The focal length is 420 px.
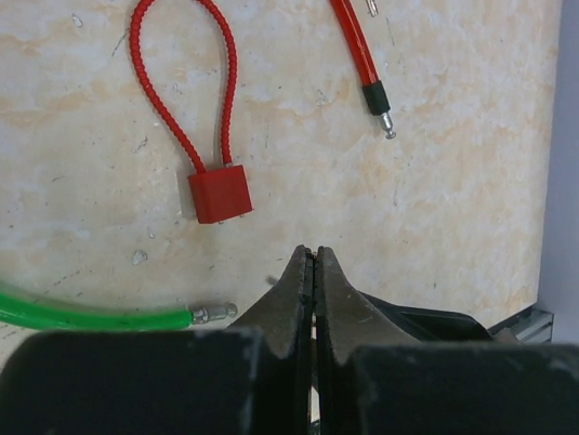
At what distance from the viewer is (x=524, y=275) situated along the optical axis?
23.19 inches

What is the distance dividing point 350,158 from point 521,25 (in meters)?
0.336

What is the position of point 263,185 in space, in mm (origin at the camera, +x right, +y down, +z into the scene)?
(-18, -22, 298)

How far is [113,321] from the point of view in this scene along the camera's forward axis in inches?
9.38

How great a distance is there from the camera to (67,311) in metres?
0.233

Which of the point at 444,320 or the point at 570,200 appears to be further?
the point at 570,200

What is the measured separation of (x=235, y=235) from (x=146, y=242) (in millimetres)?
60

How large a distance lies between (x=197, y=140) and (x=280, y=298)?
18.5 cm

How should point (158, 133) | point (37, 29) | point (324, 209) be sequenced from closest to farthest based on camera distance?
point (37, 29) < point (158, 133) < point (324, 209)

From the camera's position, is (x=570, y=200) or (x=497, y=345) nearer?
(x=497, y=345)

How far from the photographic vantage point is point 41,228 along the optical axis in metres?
0.220

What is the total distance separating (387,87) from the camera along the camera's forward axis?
14.26 inches

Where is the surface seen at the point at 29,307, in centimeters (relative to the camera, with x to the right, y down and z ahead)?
(-12.6, 4.4, 21.3)

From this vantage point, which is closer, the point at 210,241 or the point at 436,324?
the point at 436,324

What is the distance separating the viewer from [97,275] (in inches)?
9.43

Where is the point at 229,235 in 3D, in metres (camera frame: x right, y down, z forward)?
(-0.039, 0.012, 0.287)

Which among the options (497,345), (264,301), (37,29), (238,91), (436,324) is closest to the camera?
(497,345)

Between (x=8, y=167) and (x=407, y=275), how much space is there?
1.104ft

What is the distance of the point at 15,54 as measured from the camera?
20.3cm

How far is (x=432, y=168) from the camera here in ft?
1.372

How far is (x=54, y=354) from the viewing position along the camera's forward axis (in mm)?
35

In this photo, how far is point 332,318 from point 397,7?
0.349 meters

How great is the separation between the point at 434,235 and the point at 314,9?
0.254 meters
